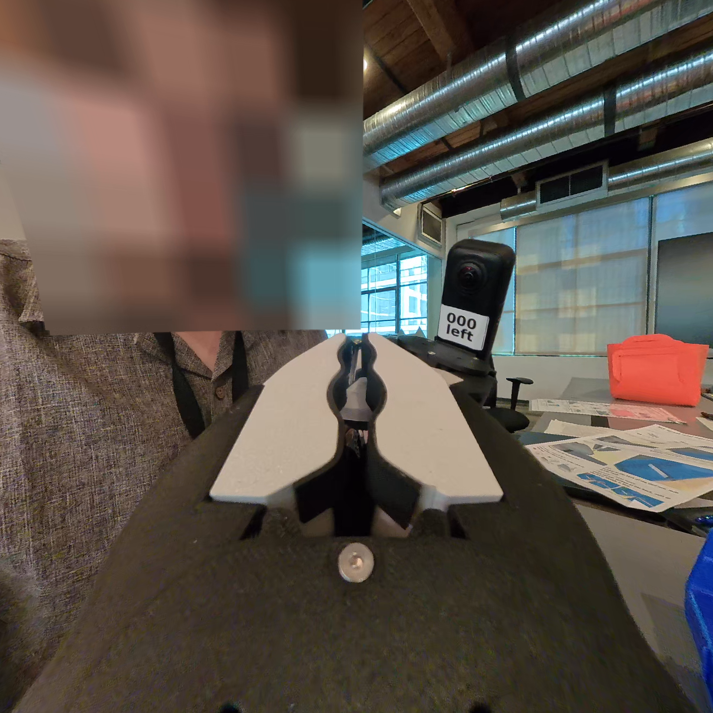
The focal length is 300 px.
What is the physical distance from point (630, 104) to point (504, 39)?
1116 millimetres

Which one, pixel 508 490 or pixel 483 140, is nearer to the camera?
pixel 508 490

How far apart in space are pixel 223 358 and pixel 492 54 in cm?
293.2

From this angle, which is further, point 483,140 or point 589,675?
point 483,140

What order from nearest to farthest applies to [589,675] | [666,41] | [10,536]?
[589,675] < [10,536] < [666,41]

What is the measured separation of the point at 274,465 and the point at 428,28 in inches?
122.25

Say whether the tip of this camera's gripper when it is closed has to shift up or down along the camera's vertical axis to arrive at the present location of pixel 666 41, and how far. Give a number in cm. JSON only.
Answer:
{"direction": "up", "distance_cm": 240.8}

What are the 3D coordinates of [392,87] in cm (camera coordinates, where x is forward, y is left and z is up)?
(289.5, -35.0, 260.4)

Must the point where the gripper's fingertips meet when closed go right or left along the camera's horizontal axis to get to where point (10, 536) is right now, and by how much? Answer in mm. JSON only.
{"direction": "left", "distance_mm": 202}

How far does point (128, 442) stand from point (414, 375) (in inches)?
9.14

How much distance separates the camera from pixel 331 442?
0.249 feet

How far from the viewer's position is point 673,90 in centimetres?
212.5

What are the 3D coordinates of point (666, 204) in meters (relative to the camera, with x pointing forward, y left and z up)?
(3.666, -3.798, 1.859)

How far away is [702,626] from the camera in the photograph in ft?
0.684

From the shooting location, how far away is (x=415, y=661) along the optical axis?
40 mm

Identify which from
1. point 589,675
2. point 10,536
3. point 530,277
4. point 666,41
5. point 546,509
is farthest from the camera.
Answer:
point 530,277

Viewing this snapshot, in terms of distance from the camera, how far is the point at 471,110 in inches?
93.26

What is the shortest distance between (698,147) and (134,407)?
4.884m

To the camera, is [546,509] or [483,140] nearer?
[546,509]

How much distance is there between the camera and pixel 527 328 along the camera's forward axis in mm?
4648

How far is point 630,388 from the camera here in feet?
4.590

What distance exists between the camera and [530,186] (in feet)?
13.275

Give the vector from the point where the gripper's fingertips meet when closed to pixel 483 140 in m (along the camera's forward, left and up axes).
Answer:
(2.675, -1.196, 2.024)

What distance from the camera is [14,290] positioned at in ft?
0.700

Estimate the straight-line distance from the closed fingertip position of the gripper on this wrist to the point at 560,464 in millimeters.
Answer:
686

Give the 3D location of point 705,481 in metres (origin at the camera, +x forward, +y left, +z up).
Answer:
(0.483, -0.562, -0.201)

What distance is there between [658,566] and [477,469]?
17.78 inches
